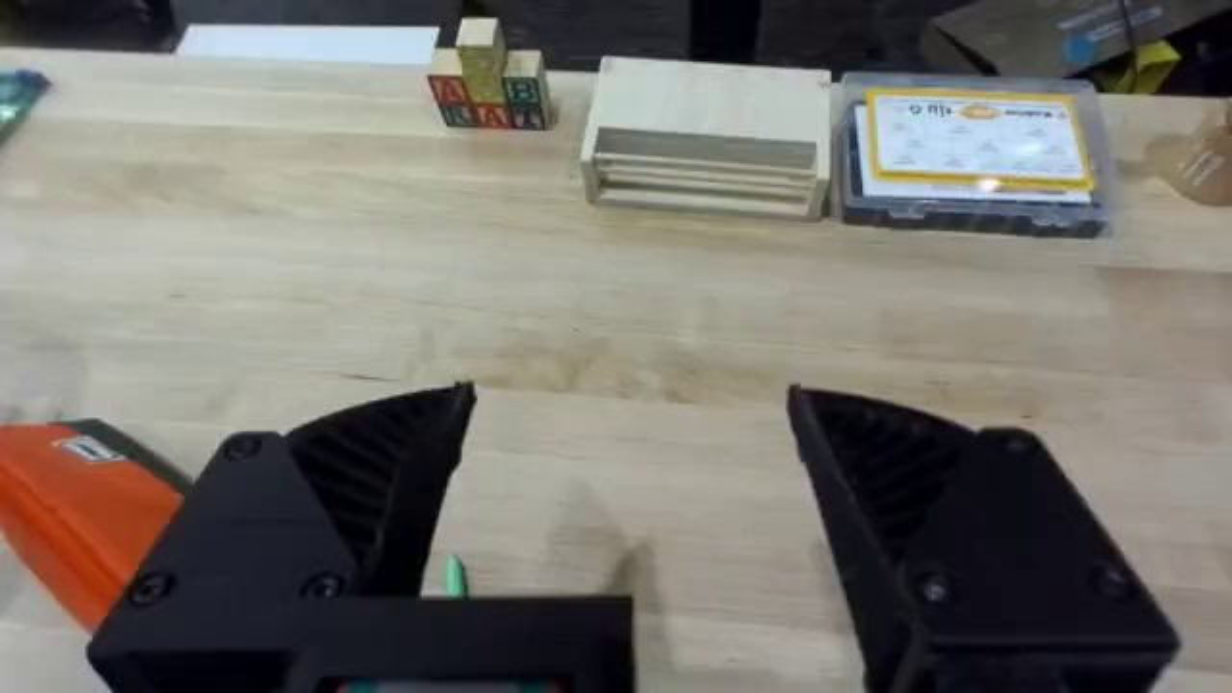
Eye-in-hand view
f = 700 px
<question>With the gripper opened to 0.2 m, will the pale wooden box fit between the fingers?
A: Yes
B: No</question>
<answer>A</answer>
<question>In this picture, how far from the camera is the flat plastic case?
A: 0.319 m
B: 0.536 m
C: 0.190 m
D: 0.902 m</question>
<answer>B</answer>
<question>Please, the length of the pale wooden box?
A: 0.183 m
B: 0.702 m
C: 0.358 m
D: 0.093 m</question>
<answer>A</answer>
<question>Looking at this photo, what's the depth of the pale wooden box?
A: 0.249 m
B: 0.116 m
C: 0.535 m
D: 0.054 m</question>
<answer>C</answer>
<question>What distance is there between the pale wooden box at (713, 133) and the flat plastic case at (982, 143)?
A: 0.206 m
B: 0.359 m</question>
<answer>A</answer>
